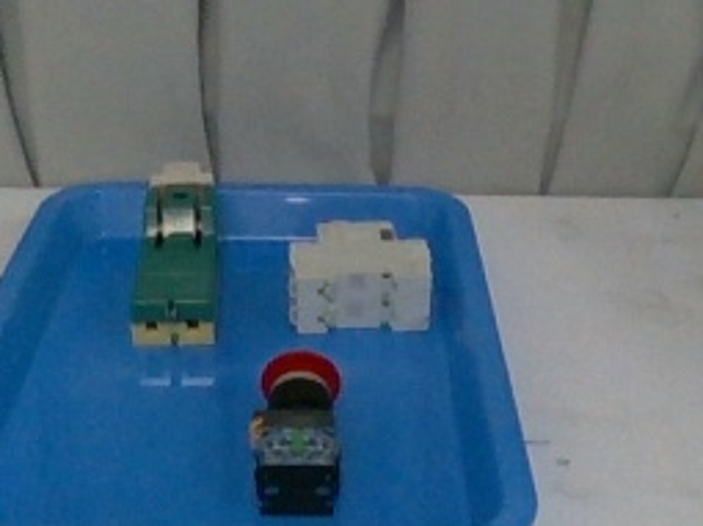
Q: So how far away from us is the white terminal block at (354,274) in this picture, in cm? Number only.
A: 59.5
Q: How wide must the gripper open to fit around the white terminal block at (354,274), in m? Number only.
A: 0.076
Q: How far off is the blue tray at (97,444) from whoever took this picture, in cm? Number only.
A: 53.0
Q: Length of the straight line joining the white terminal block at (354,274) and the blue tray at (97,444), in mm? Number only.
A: 164
